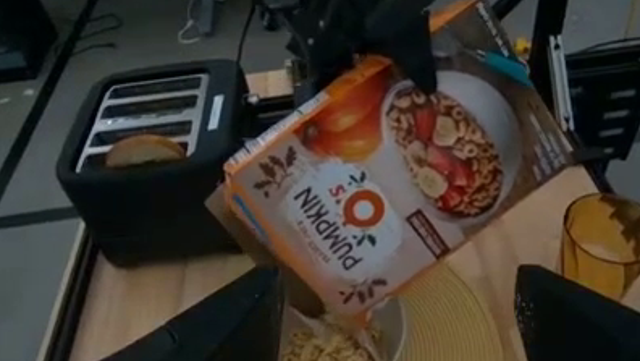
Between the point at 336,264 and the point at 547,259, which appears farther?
the point at 547,259

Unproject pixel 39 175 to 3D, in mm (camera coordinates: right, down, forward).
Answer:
(-1210, -18, 2367)

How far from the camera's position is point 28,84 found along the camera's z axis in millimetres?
2949

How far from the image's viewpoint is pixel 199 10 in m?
3.292

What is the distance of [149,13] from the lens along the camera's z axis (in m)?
3.384

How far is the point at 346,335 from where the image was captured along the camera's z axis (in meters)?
0.538

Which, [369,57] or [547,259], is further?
[547,259]

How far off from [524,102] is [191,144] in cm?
39.1

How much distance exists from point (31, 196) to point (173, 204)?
1.891 meters

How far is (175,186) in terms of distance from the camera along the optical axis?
64.5cm

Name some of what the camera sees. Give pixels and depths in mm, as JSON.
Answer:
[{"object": "bowl", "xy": [333, 358], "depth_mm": 547}]

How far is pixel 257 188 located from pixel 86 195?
0.279 meters

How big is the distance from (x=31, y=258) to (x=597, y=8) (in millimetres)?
2897

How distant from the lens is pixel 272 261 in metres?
0.500

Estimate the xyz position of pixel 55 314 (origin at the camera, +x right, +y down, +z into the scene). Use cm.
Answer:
(-33.6, 17.2, 68.9)

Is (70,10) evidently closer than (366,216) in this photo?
No

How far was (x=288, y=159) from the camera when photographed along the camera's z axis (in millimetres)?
483

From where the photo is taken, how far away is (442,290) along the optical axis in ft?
2.105
